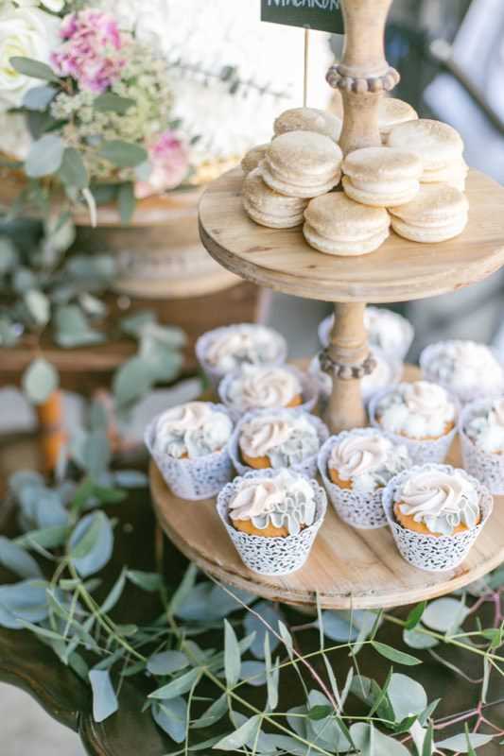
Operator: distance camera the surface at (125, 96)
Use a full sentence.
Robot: The distance between the lens and the surface at (125, 96) is 92.4cm.
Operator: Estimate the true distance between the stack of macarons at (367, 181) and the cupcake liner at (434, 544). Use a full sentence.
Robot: distance from the stack of macarons at (367, 181) to the cupcake liner at (434, 544) is roughly 24.1cm
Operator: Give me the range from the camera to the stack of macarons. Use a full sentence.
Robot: In camera coordinates, the stack of macarons has a depth of 73.9cm.
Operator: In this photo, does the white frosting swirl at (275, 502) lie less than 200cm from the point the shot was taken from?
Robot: yes
